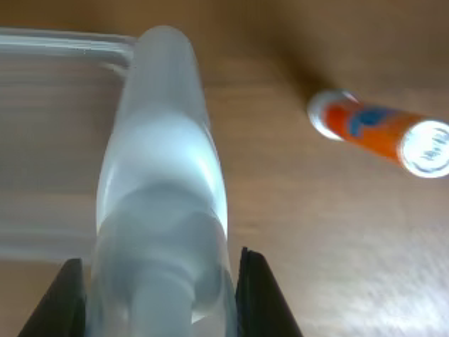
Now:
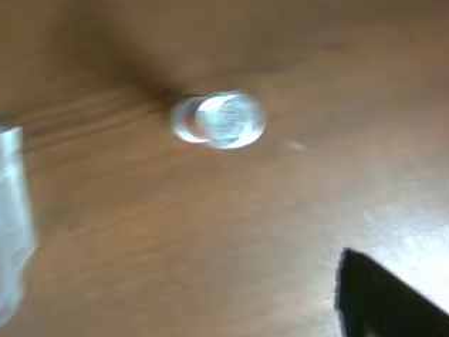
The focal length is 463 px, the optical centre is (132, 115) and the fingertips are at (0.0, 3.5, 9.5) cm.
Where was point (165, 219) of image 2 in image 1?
[272, 200]
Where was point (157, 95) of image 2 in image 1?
[301, 79]
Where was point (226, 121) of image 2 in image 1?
[436, 151]
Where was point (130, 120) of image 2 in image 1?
[268, 95]
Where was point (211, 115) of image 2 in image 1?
[424, 142]
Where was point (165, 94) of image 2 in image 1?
[310, 81]
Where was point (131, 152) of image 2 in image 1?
[261, 128]
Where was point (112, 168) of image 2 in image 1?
[237, 136]
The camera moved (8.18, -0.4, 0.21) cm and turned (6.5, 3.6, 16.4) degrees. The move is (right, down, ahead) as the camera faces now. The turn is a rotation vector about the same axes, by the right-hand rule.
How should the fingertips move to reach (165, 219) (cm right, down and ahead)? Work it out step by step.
Match in image 1: (272, 200)
Lens distortion: small
Corrected for the turn = (272, 200) rotated by (-6.5, -3.6, -16.4) degrees = (270, 213)
Disparity in x = 270 − 165 = 105 px
Pixels from centre = 270 − 132 = 138 px
Depth = (focal length × move right − pixels from centre × move ahead) ÷ disparity = (463 × 8.18 − 138 × 0.21) ÷ 105 = (3787.34 − 28.98) ÷ 105 = 3758.36 ÷ 105 = 35.8 cm
Right of the camera = (x − centre x) × depth ÷ focal length = (165 − 132) × 35.8 ÷ 463 = 2.6 cm
Down from the camera = (y − centre y) × depth ÷ focal length = (219 − 115) × 35.8 ÷ 463 = 8.0 cm
From the fingertips = (right, down, depth) − fingertips = (2.6, 8.0, 35.8) − (0.0, 3.5, 9.5) = (2.6, 4.5, 26.3) cm
Between the fingers? no
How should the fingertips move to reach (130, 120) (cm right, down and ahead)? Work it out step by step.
Match in image 1: (268, 95)
Lens distortion: small
Corrected for the turn = (268, 95) rotated by (-6.5, -3.6, -16.4) degrees = (233, 114)
Disparity in x = 233 − 130 = 103 px
Pixels from centre = 233 − 132 = 101 px
Depth = (focal length × move right − pixels from centre × move ahead) ÷ disparity = (463 × 8.18 − 101 × 0.21) ÷ 103 = (3787.34 − 21.21) ÷ 103 = 3766.13 ÷ 103 = 36.6 cm
Right of the camera = (x − centre x) × depth ÷ focal length = (130 − 132) × 36.6 ÷ 463 = -0.2 cm
Down from the camera = (y − centre y) × depth ÷ focal length = (120 − 115) × 36.6 ÷ 463 = 0.4 cm
From the fingertips = (right, down, depth) − fingertips = (-0.2, 0.4, 36.6) − (0.0, 3.5, 9.5) = (-0.2, -3.1, 27.1) cm
Between the fingers? no
